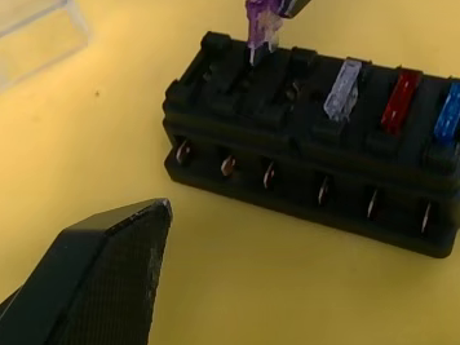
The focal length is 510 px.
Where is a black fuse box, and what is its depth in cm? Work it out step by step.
Position in the image: (396, 169)
Endpoints: (319, 223), (352, 59)
Size in the image = sqrt((352 - 319)**2 + (223 - 59)**2) = 167 px
True size ~ 4.9 cm
Distance = focal length * true size / size in the image = 510 * 4.9 / 167 = 15.0 cm
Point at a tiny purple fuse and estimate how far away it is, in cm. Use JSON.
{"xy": [264, 7], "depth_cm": 13.1}
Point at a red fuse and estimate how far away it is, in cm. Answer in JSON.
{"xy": [396, 110], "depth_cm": 14.1}
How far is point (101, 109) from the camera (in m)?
0.19
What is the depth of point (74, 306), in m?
0.06
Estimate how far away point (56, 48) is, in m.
0.21
